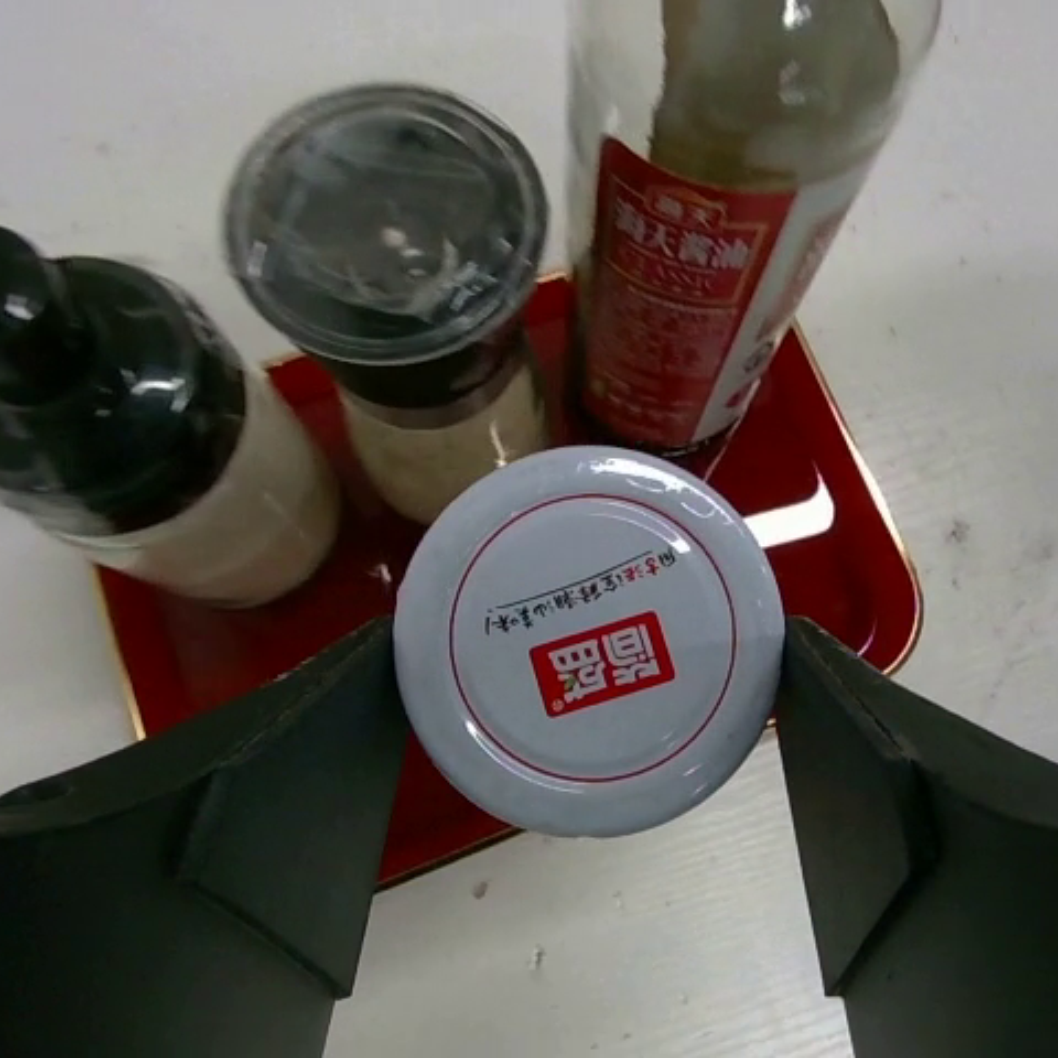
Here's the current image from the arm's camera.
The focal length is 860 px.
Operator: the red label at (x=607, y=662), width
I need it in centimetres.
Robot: Roughly 1.1 centimetres.
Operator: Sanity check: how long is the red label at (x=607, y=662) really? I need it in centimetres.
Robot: About 2.0 centimetres, I think.
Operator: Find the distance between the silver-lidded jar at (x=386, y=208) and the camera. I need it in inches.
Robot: That's 6.5 inches.
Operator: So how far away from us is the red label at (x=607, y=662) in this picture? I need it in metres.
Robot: Looks like 0.131 metres.
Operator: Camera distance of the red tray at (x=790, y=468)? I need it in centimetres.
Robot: About 29.8 centimetres.
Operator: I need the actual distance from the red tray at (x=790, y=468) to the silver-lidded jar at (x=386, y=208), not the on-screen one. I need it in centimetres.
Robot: Just about 17.3 centimetres.
